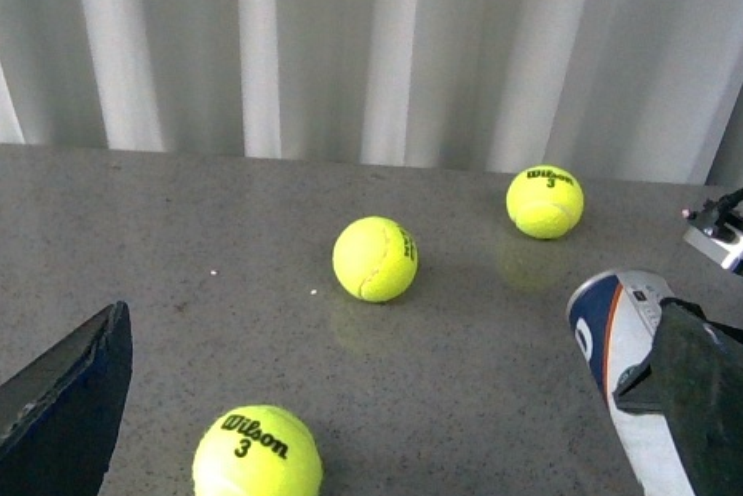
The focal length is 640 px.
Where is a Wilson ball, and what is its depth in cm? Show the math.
Position in the image: (373, 252)
Opposite edges: (375, 216), (375, 301)
Apparent span = 301 - 216 = 85 px
Physical span ~ 6.6 cm
Depth = focal length * physical span / apparent span = 640 * 6.6 / 85 = 49.7 cm
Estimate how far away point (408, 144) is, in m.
0.70
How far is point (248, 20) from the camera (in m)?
0.64
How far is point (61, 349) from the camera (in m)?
0.09
